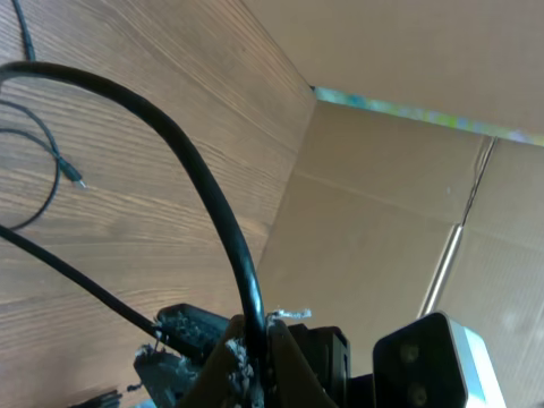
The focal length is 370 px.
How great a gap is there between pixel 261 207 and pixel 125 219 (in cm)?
41.9

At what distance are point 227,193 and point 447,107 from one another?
497 millimetres

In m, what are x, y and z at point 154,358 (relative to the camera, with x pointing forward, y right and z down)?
(0.138, -0.045, 0.059)

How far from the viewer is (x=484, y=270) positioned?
2.632 ft

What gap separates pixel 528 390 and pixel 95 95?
94.3 centimetres

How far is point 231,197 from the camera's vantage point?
2.651ft

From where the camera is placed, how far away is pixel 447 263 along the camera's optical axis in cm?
83.5

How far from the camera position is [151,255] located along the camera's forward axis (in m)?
0.65

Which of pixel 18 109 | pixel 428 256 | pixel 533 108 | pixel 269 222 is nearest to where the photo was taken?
pixel 18 109

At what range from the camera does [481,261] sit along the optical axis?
31.75 inches

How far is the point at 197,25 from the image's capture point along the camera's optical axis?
57.4cm

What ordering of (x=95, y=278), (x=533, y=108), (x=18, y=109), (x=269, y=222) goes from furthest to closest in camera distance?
(x=269, y=222) > (x=533, y=108) > (x=95, y=278) > (x=18, y=109)

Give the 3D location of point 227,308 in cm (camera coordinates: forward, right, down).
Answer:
(95.0, -11.6, 27.1)

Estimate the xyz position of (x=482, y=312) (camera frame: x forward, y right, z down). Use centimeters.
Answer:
(79.3, 45.0, 23.2)

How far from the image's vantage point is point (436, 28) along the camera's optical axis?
52.8cm

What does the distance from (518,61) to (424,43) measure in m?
0.13

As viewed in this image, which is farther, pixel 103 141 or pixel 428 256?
pixel 428 256

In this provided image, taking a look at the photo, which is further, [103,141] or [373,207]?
[373,207]

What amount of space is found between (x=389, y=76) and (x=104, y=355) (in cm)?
74.2

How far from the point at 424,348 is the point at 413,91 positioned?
715 mm

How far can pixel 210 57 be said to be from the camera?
617 mm

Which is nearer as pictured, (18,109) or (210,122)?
(18,109)

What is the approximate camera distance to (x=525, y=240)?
2.550 feet
